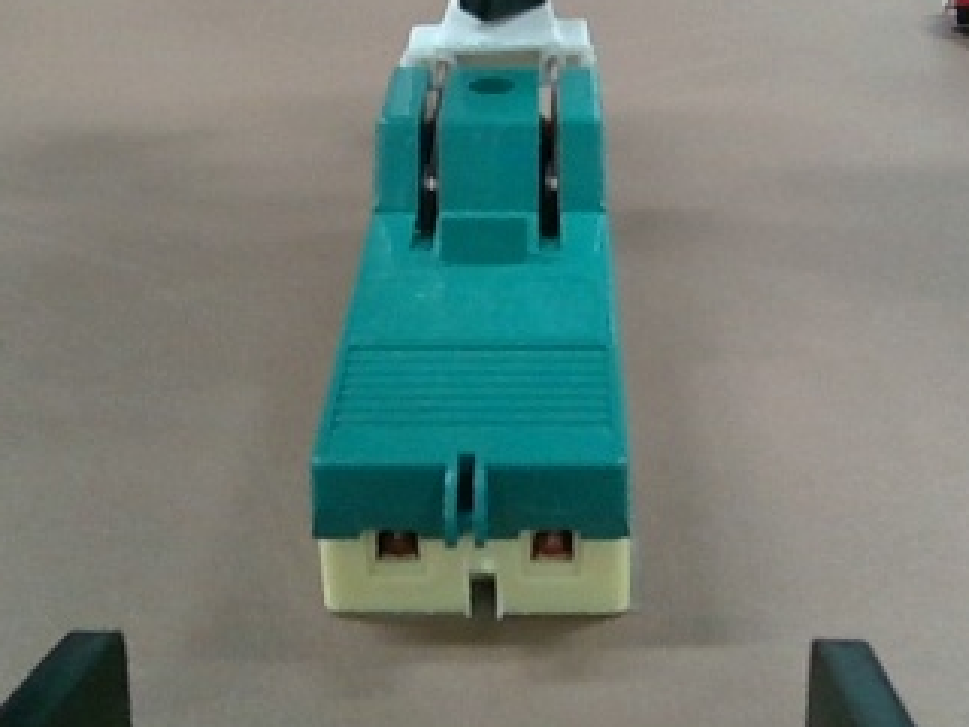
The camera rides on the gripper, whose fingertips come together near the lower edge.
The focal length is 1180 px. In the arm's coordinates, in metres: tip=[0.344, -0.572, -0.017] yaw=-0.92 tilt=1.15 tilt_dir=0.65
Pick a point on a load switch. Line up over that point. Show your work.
Load switch: at (470, 343)
Going straight down, the gripper lands at: (465, 708)
Offset right in the picture ≈ 0.001 m
Offset up in the picture ≈ 0.034 m
Picture right, in the arm's axes = (cos(yaw), sin(yaw)) = (cos(-0.92), sin(-0.92)) = (0.606, -0.796)
Picture up, in the arm's axes = (-sin(yaw), cos(yaw)) = (0.796, 0.606)
Move = offset right · picture right + offset up · picture up = 0.001 · (0.606, -0.796) + 0.034 · (0.796, 0.606) = (0.028, 0.020) m
Target = tip + move = (0.344, -0.572) + (0.028, 0.020) = (0.372, -0.552) m
Length of the move = √(0.028² + 0.020²) = 0.034 m
Already lined up (within 0.02 m)? 0.034 ≥ 0.02, so no
